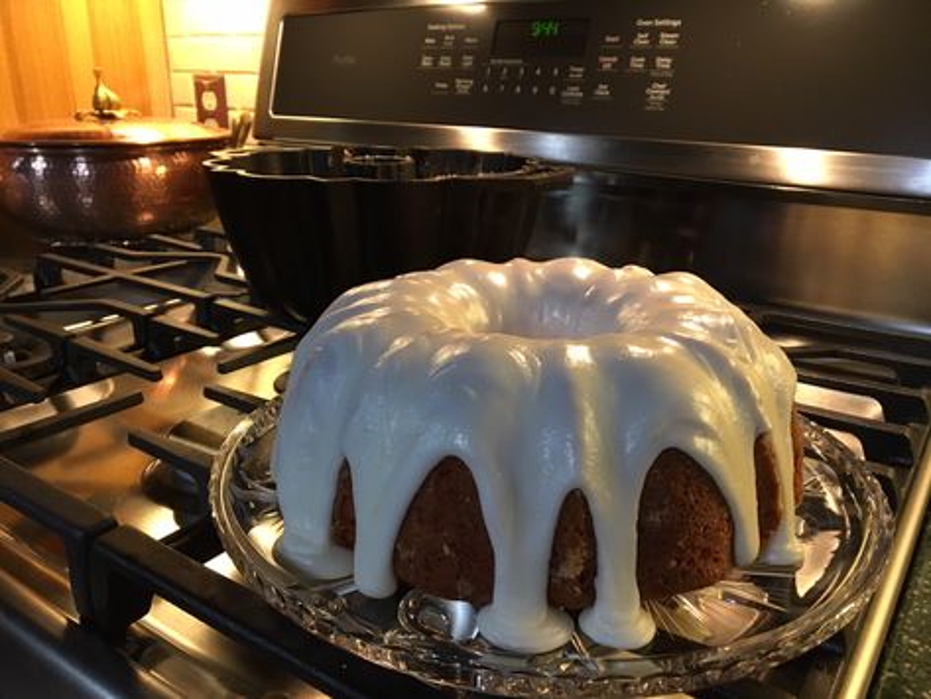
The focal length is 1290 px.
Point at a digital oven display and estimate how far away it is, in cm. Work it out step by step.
Position in the image: (540, 38)
Endpoints: (493, 42), (587, 36)
Apparent span = √((587 − 493)² + (42 − 36)²) = 94 px
True span ≈ 8.4 cm
Depth = focal length × true span / apparent span = 1290 × 8.4 / 94 = 115.3 cm
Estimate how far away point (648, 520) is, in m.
0.675
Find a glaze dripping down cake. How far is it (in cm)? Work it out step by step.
Position in the image: (536, 444)
Endpoints: (276, 440), (796, 447)
Apparent span = √((796 − 276)² + (447 − 440)²) = 520 px
True span ≈ 27.1 cm
Depth = focal length × true span / apparent span = 1290 × 27.1 / 520 = 67.2 cm
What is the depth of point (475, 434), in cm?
65.6
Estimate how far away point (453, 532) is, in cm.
67.3
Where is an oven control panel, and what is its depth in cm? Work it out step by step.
Position in the image: (552, 60)
Endpoints: (416, 62), (678, 58)
Apparent span = √((678 − 416)² + (62 − 58)²) = 262 px
True span ≈ 22.9 cm
Depth = focal length × true span / apparent span = 1290 × 22.9 / 262 = 112.8 cm
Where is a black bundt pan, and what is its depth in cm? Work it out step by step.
Position in the image: (367, 213)
Endpoints: (225, 225), (567, 182)
Apparent span = √((567 − 225)² + (225 − 182)²) = 345 px
True span ≈ 24.5 cm
Depth = focal length × true span / apparent span = 1290 × 24.5 / 345 = 91.6 cm
